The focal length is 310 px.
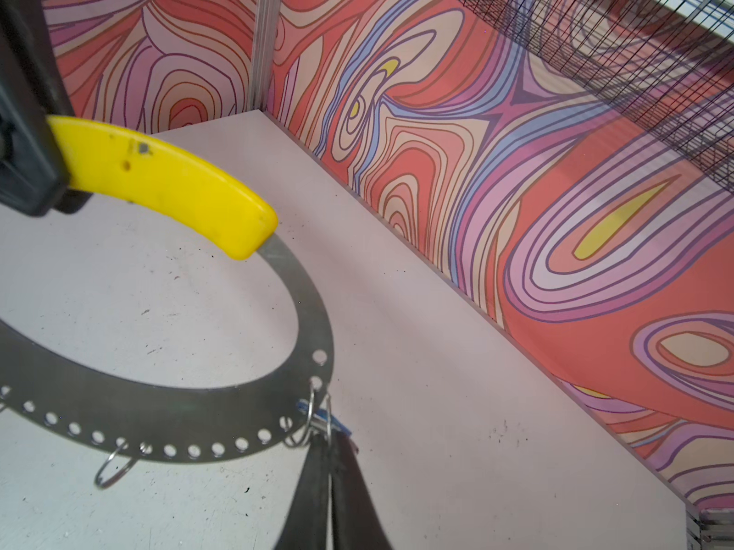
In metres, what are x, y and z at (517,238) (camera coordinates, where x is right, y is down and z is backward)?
(0.264, -0.062, -0.598)

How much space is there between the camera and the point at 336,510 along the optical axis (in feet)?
0.215

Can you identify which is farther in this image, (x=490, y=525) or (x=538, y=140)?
(x=538, y=140)

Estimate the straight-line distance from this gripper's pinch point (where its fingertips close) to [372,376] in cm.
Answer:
39.8

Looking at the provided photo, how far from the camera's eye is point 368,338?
0.513 m

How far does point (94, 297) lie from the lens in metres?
0.368

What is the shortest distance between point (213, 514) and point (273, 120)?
788mm

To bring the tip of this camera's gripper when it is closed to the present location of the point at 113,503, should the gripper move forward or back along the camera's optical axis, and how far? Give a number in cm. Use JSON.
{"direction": "forward", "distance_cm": 18.6}

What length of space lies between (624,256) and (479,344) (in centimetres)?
24.7

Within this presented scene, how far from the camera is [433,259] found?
0.710 meters

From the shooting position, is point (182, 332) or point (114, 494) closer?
point (114, 494)

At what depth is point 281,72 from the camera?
28.36 inches

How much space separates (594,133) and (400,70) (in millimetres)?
321

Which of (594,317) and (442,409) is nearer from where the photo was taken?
(442,409)

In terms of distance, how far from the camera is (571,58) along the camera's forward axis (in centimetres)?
45.9

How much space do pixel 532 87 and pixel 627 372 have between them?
471 mm

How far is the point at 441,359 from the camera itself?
1.819ft

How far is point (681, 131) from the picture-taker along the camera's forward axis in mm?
436

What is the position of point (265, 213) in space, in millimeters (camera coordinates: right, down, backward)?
(-27, -15, -79)

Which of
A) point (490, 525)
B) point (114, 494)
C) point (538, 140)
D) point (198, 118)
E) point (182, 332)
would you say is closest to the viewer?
point (114, 494)

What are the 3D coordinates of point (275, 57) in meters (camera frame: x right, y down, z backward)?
(-0.220, -0.489, -0.711)

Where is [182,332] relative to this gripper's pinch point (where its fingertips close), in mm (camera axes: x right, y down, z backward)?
(-240, 25, -300)

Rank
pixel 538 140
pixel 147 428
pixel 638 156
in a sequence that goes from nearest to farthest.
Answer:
pixel 147 428
pixel 638 156
pixel 538 140

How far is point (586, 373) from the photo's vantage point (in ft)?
2.077

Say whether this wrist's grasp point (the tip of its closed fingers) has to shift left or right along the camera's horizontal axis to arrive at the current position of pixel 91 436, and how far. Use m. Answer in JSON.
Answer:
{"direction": "left", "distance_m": 0.074}

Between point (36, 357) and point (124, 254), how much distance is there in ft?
1.399

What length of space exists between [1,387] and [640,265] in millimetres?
679
